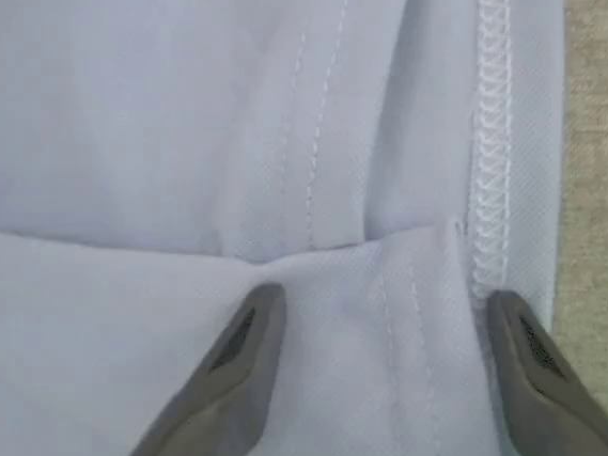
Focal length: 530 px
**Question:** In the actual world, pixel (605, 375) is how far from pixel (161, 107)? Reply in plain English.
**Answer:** The vector from pixel (605, 375) to pixel (161, 107) has a length of 0.113 meters.

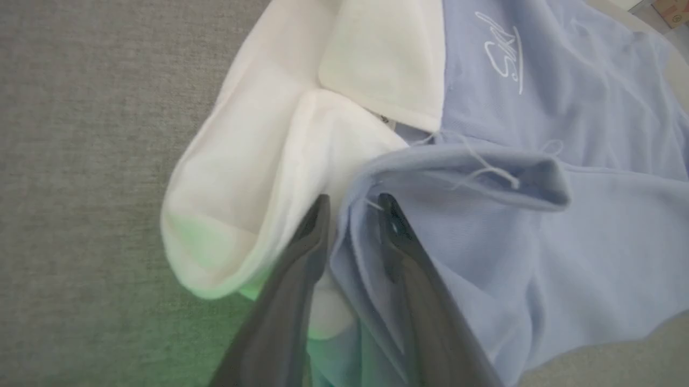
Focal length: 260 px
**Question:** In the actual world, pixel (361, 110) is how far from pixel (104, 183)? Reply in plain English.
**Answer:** The vector from pixel (361, 110) to pixel (104, 183) has a length of 0.099 meters.

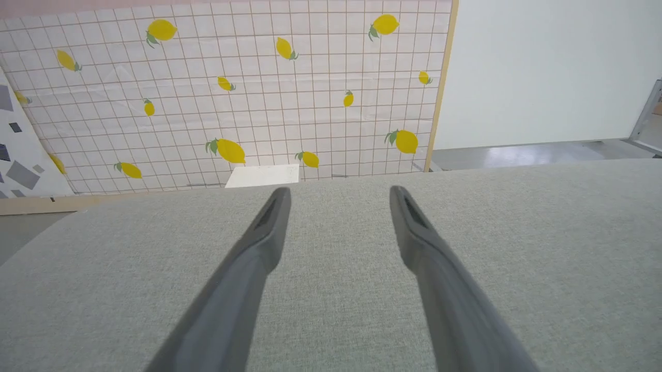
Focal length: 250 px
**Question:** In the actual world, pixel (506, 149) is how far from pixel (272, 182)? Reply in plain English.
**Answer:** The vector from pixel (506, 149) to pixel (272, 182) has a length of 1.099 meters.

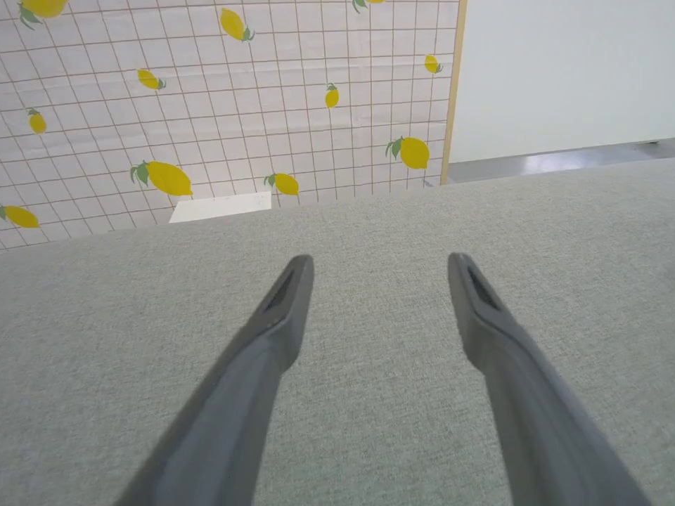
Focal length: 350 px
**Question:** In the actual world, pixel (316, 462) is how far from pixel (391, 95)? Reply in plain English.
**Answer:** The vector from pixel (316, 462) to pixel (391, 95) has a length of 0.789 meters.

